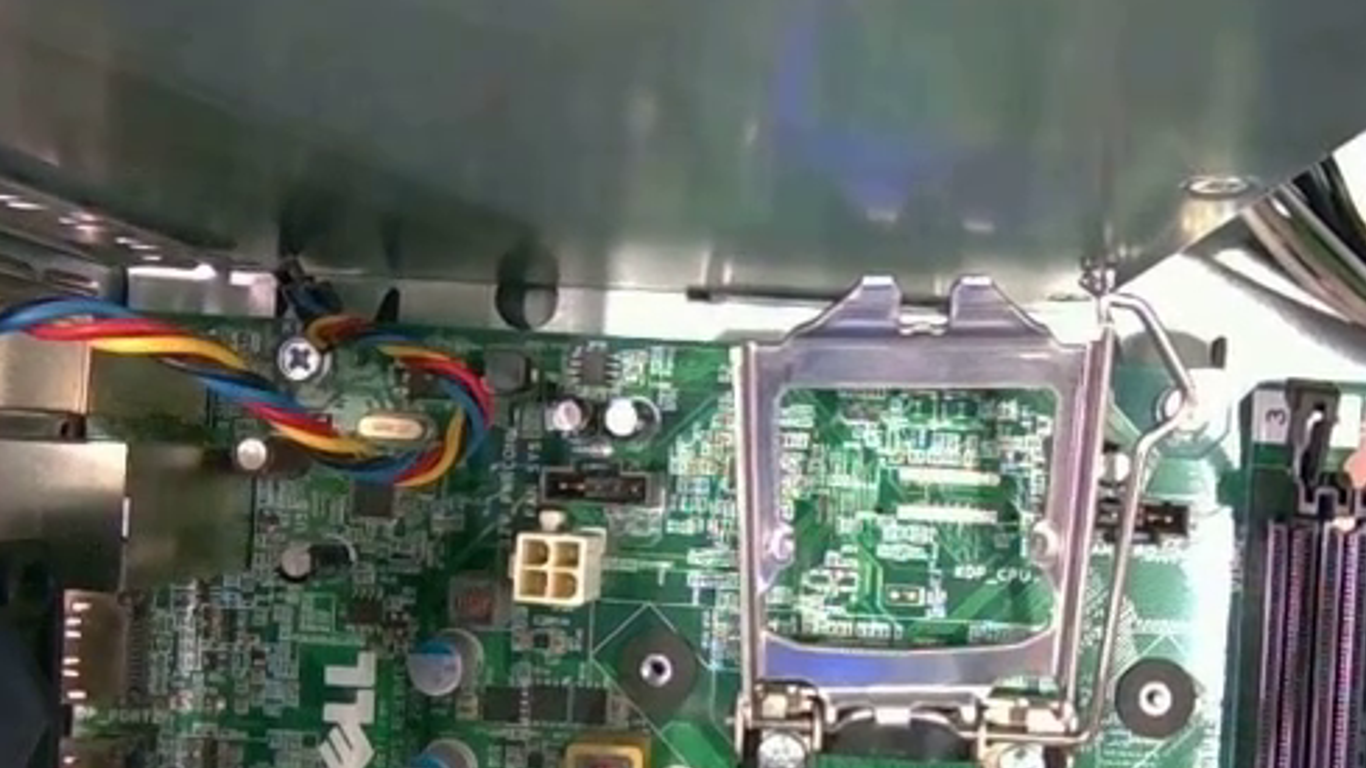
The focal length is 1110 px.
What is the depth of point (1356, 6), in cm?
6.1
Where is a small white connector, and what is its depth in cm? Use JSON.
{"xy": [554, 559], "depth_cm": 15.5}
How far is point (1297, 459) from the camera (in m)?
0.16
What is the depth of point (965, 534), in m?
0.17
